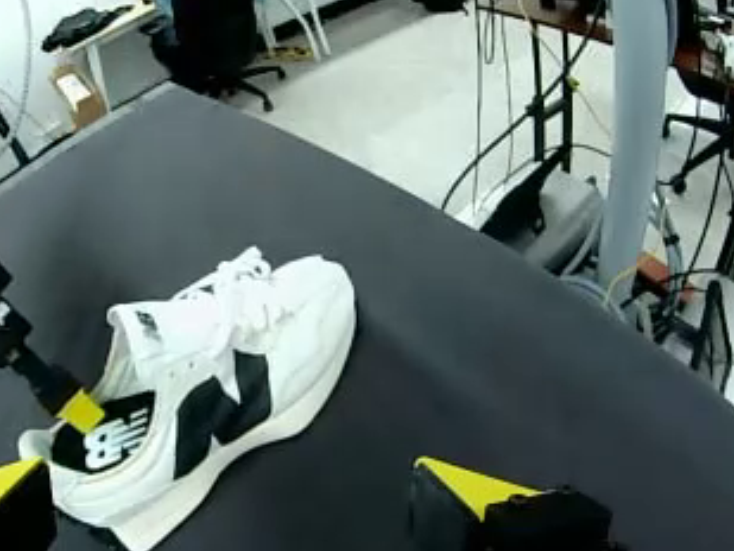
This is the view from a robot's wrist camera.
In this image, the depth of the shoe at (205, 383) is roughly 12.5 in.
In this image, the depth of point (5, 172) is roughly 105.2 in.
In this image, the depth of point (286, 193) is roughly 23.7 in.
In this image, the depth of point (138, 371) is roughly 11.2 in.
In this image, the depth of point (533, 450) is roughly 12.9 in.
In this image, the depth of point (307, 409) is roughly 14.5 in.
